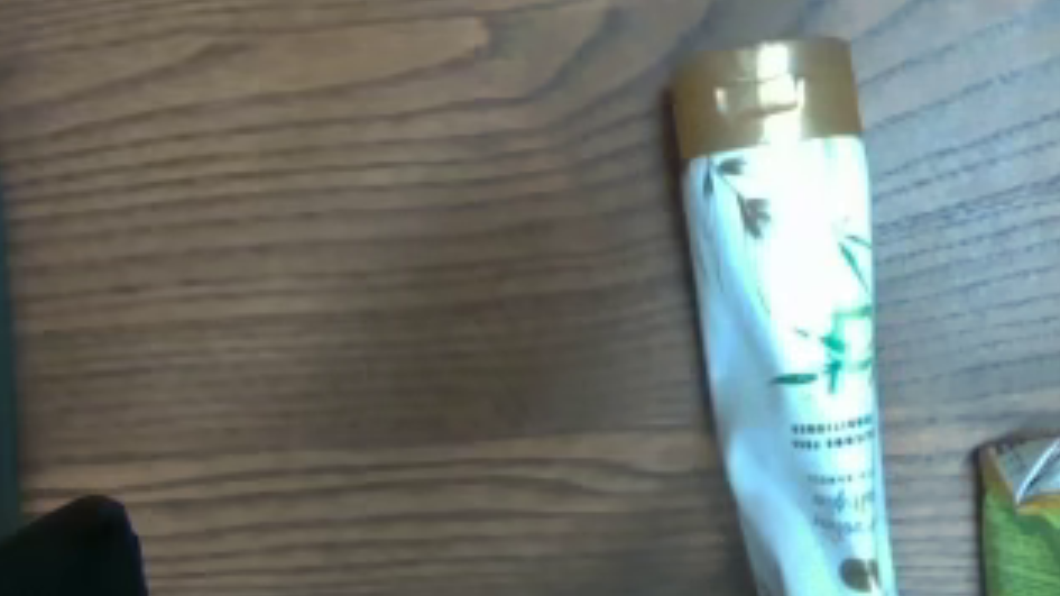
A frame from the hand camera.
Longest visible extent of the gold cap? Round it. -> It comes to about 2 inches.
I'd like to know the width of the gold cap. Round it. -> About 1 inch.
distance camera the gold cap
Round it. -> Around 11 inches.
